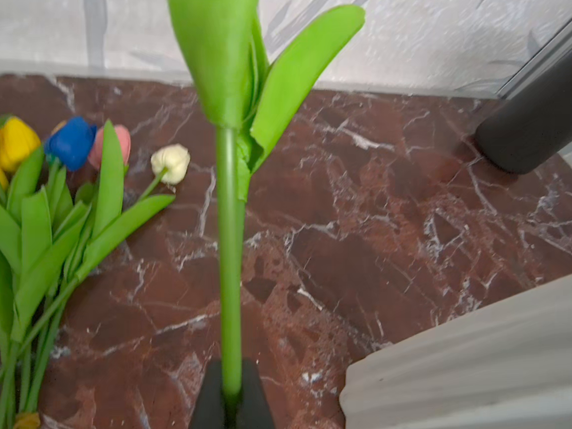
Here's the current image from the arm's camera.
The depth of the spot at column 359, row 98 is 54.6 cm.
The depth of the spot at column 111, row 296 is 25.7 cm.
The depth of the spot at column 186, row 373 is 25.5 cm.
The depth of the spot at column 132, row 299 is 26.3 cm.
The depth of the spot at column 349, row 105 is 52.4 cm.
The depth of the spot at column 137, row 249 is 28.5 cm.
